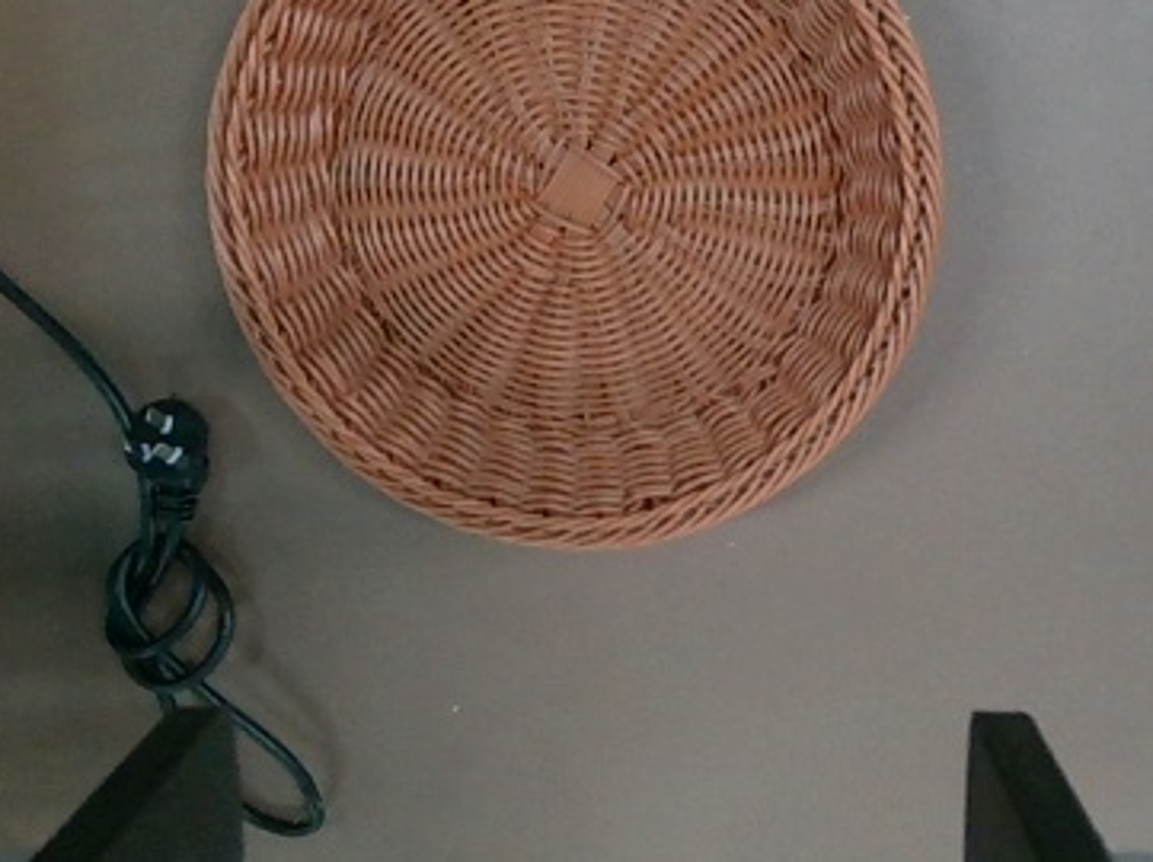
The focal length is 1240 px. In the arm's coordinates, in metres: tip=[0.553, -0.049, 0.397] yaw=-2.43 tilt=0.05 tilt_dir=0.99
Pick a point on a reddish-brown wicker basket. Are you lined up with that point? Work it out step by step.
Reddish-brown wicker basket: at (579, 180)
Spot straight below the gripper: (714, 295)
Offset right in the picture ~ -0.058 m
Offset up in the picture ~ 0.051 m
Picture right, in the arm's axes = (cos(yaw), sin(yaw)) = (cos(-2.43), sin(-2.43)) = (-0.757, -0.653)
Picture up, in the arm's axes = (-sin(yaw), cos(yaw)) = (0.653, -0.757)
Move = offset right * picture right + offset up * picture up = -0.058 * (-0.757, -0.653) + 0.051 * (0.653, -0.757) = (0.077, -0.001) m
New position = tip + move = (0.553, -0.049) + (0.077, -0.001) = (0.630, -0.050) m
Distance to move = sqrt(0.077**2 + (-0.001)**2) = 0.077 m
Lined up (within 0.02 m)? 0.077 >= 0.02, so no
